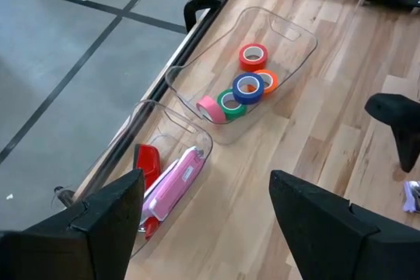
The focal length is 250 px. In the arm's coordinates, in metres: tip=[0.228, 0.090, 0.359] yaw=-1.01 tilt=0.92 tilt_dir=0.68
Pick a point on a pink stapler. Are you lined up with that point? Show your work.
Pink stapler: at (177, 183)
Spot straight below the gripper: (225, 268)
Offset right in the image ≈ -0.064 m
Offset up in the image ≈ 0.114 m
Image right, in the arm's axes = (cos(yaw), sin(yaw)) = (cos(-1.01), sin(-1.01)) = (0.532, -0.847)
Image up, in the arm's axes = (-sin(yaw), cos(yaw)) = (0.847, 0.532)
Move = offset right × image right + offset up × image up = -0.064 × (0.532, -0.847) + 0.114 × (0.847, 0.532) = (0.063, 0.115) m
Target = tip + move = (0.228, 0.090) + (0.063, 0.115) = (0.291, 0.205) m
Distance to move = √(0.063² + 0.115²) = 0.131 m
Lined up (within 0.02 m)? 0.131 ≥ 0.02, so no
